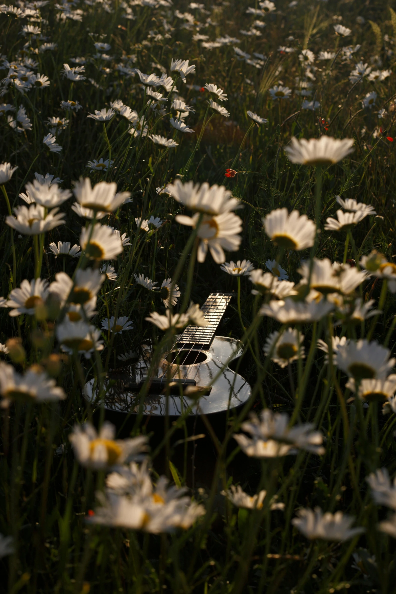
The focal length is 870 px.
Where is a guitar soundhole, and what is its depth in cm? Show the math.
Location: (186, 357)
Edges: (165, 357), (208, 357)
Span in pixels = 208 - 165 = 43 px
Actual span ≈ 9.3 cm
Depth = focal length × actual span / span in pixels = 870 × 9.3 / 43 = 188.2 cm
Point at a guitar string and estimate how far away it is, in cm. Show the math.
Location: (200, 333)
Edges: (170, 379), (223, 294)
Span in pixels = √((223 - 170)² + (379 - 294)²) = 100 px
Actual span ≈ 24.5 cm
Depth = focal length × actual span / span in pixels = 870 × 24.5 / 100 = 213.2 cm
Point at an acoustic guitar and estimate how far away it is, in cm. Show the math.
Location: (181, 373)
Edges: (91, 402), (243, 346)
Span in pixels = √((243 - 91)² + (402 - 346)²) = 162 px
Actual span ≈ 32.4 cm
Depth = focal length × actual span / span in pixels = 870 × 32.4 / 162 = 174.0 cm
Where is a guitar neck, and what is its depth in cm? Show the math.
Location: (208, 331)
Edges: (187, 348), (227, 293)
Span in pixels = √((227 - 187)² + (348 - 293)²) = 68 px
Actual span ≈ 15.6 cm
Depth = focal length × actual span / span in pixels = 870 × 15.6 / 68 = 199.6 cm
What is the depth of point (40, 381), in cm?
111.5
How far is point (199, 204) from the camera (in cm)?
122.8
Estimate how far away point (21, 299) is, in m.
1.32
